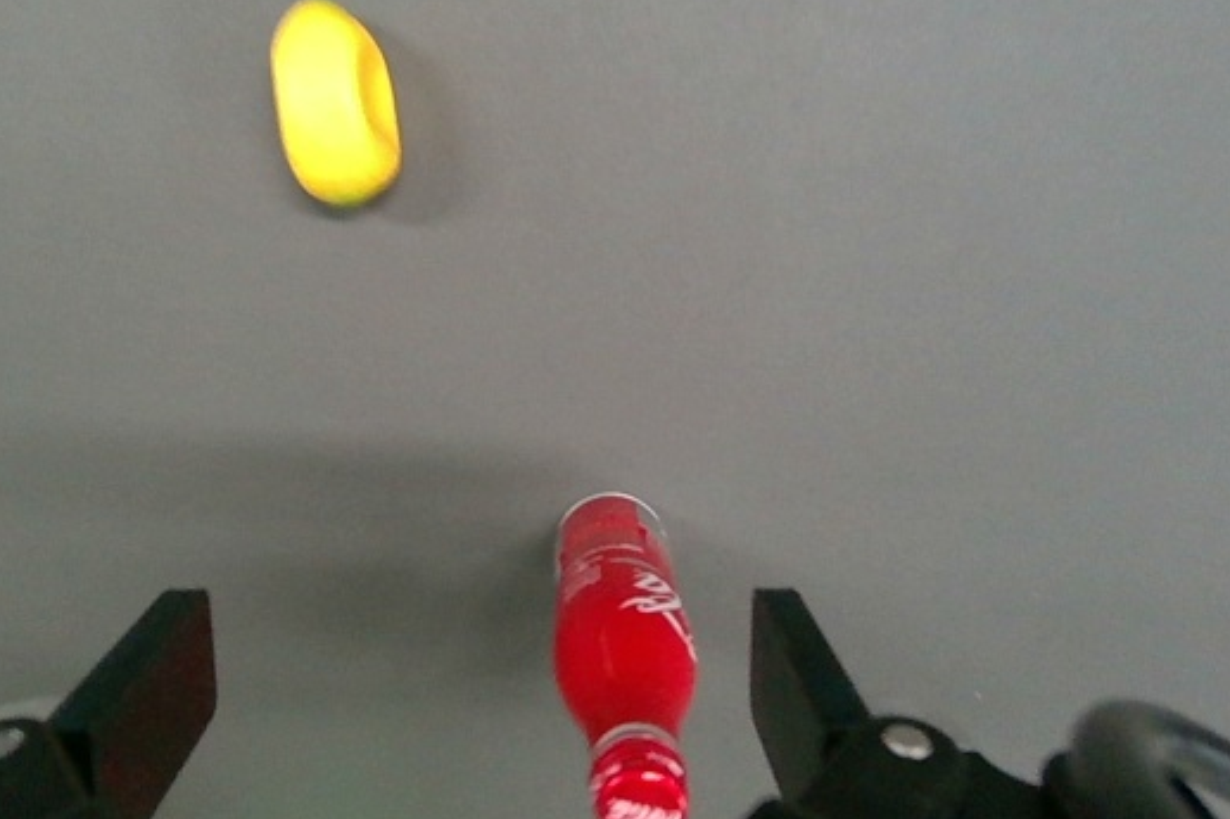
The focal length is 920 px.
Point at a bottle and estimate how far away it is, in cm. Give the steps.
Pixel: (625, 658)
Edges: (556, 673), (694, 673)
Span in pixels = 694 - 556 = 138 px
True span ≈ 4.5 cm
Distance from the camera = focal length · true span / span in pixels = 920 · 4.5 / 138 = 30.0 cm
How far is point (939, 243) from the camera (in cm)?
41.3
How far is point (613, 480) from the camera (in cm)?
42.9
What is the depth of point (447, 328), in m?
0.420
